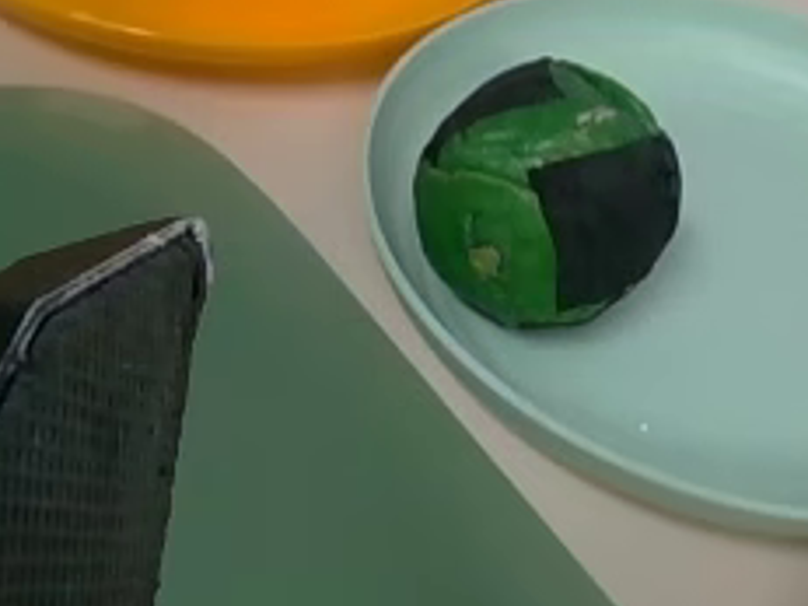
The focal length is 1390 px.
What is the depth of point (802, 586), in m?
0.288
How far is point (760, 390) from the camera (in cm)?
32.4
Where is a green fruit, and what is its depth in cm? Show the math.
Position in the image: (547, 190)
Opposite edges: (453, 289), (641, 101)
Apparent size = sqrt((641 - 453)^2 + (289 - 101)^2) = 266 px
Real size ≈ 6.0 cm
Distance = focal length * real size / apparent size = 1390 * 6.0 / 266 = 31.4 cm
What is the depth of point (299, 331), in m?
0.308
